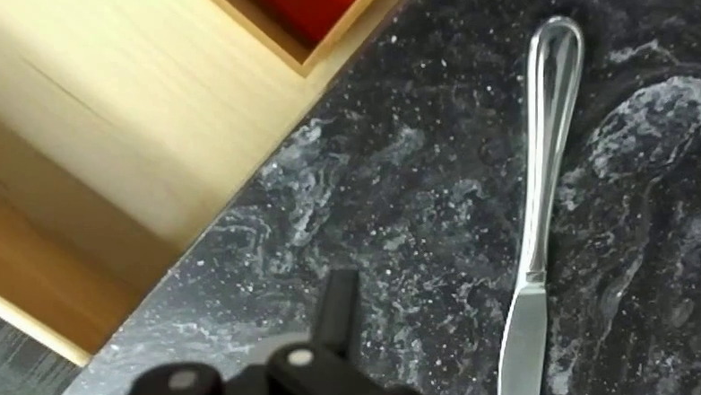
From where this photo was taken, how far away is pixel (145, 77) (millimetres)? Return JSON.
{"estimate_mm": 420}
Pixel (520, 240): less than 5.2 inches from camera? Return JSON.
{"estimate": false}
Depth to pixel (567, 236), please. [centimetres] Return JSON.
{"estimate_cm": 28.1}
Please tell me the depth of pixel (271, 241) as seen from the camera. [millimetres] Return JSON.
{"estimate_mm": 286}
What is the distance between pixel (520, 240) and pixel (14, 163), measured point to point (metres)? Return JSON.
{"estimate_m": 0.329}
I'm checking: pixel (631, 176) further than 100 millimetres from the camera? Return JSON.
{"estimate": true}
